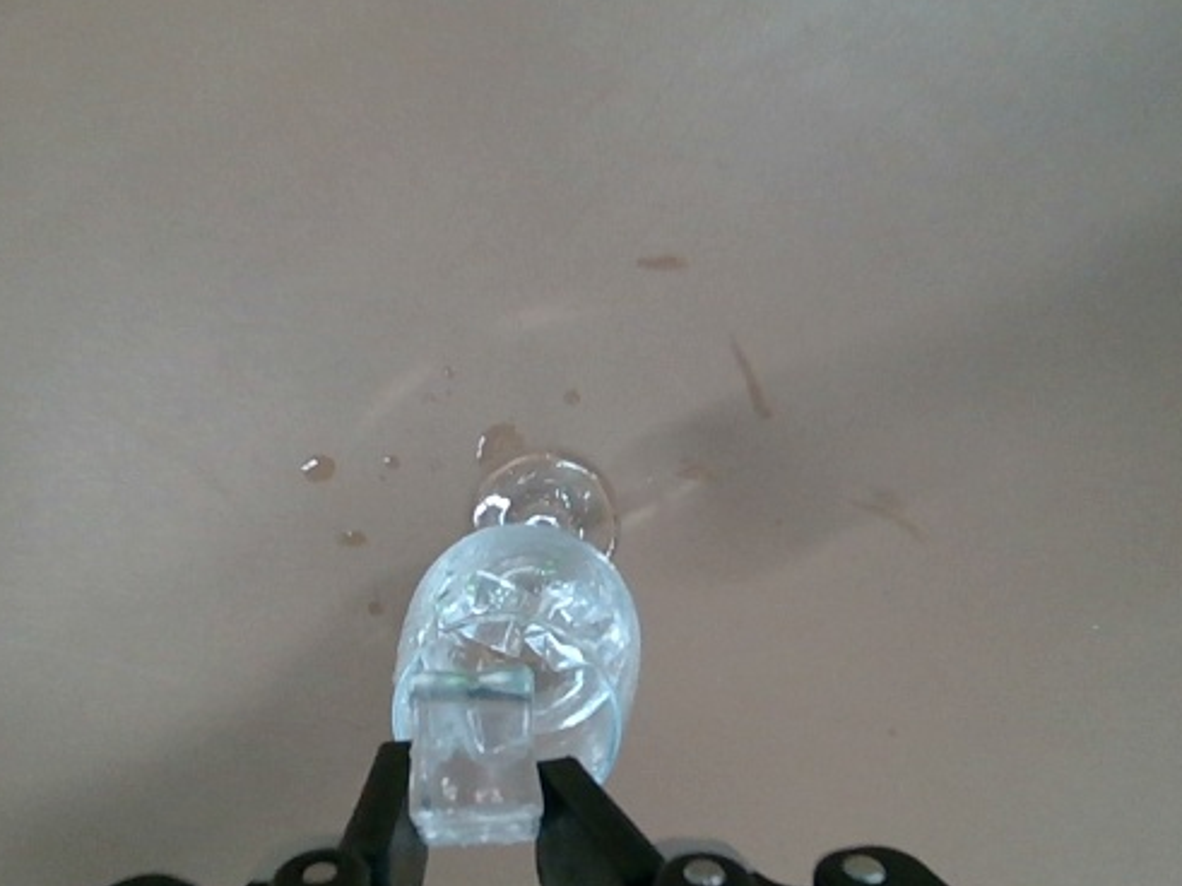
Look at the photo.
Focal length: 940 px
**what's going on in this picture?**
a black gripper is holding a clear, blocky piece by a see-through rounded object, over a plain beige-grey surface with some wet drops and brownish marks on it.

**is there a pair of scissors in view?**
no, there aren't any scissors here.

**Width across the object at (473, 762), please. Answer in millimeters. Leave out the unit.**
20

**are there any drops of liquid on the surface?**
yep, a few drops

